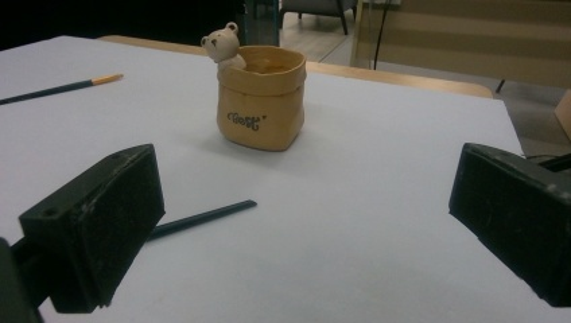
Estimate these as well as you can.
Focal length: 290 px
i need the depth for the tan bag-shaped cup @ x=261, y=98
a) 24.3 cm b) 34.8 cm
=> a) 24.3 cm
What's the distance from my viewpoint to the spot at pixel x=224, y=81?
a) 24.9 cm b) 14.8 cm c) 41.8 cm d) 70.3 cm
=> a) 24.9 cm
Which object has the greater depth, the spot at pixel x=270, y=257 or the spot at pixel x=263, y=160?
a) the spot at pixel x=270, y=257 b) the spot at pixel x=263, y=160
=> b) the spot at pixel x=263, y=160
Distance from camera: which is greater, the spot at pixel x=356, y=57 or the spot at pixel x=500, y=242?
a) the spot at pixel x=500, y=242 b) the spot at pixel x=356, y=57
=> b) the spot at pixel x=356, y=57
Now find how far the tan bag-shaped cup @ x=261, y=98 is from the spot at pixel x=356, y=57.
a) 100.4 cm b) 146.0 cm c) 69.0 cm d) 212.4 cm
=> b) 146.0 cm
How far does the camera sit from the spot at pixel x=505, y=276?
a) 16.9 cm b) 81.5 cm c) 7.7 cm d) 37.1 cm
=> a) 16.9 cm
I'd like the distance from the camera to the spot at pixel x=490, y=179.
a) 7.6 cm b) 4.8 cm
=> a) 7.6 cm
